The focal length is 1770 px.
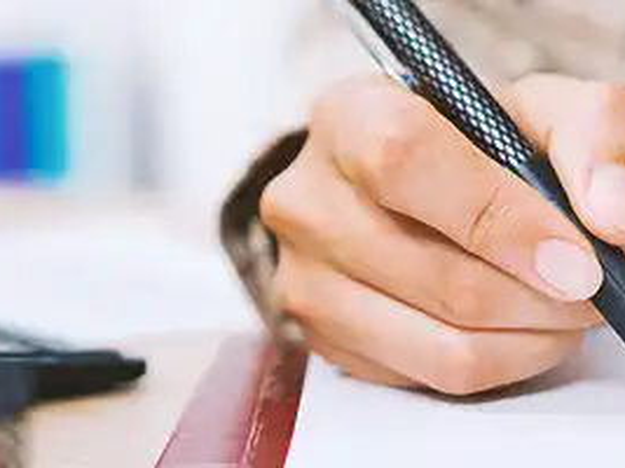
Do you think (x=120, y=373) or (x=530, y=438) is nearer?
(x=530, y=438)

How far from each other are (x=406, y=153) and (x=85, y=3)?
827mm

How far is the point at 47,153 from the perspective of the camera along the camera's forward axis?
115cm

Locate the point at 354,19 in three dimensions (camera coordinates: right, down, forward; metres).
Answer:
(0.01, -0.04, 0.34)

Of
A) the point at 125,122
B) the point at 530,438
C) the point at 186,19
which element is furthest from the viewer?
the point at 125,122

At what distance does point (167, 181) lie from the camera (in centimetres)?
107

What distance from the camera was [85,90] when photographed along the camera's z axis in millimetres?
1138

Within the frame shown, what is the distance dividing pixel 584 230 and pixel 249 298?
0.48 feet

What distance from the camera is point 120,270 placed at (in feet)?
2.10

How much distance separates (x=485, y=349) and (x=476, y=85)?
51 mm

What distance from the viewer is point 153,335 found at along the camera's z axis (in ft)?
1.50

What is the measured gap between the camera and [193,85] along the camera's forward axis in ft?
2.83

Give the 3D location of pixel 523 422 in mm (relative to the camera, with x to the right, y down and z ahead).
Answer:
(38, 34, 321)

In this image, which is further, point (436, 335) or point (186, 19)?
point (186, 19)

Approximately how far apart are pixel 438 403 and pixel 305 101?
0.29 meters

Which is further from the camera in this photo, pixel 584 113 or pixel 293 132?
pixel 293 132

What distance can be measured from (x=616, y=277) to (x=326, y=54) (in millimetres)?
315

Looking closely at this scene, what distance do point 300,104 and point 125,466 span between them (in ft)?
1.11

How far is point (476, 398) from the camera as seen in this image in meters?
0.34

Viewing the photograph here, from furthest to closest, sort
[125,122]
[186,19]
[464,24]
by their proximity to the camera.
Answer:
[125,122]
[186,19]
[464,24]

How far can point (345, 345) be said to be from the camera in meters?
0.37

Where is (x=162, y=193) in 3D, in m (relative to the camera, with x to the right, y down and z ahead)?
(-0.09, -0.02, 1.06)

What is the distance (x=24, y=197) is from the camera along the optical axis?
1.00 metres
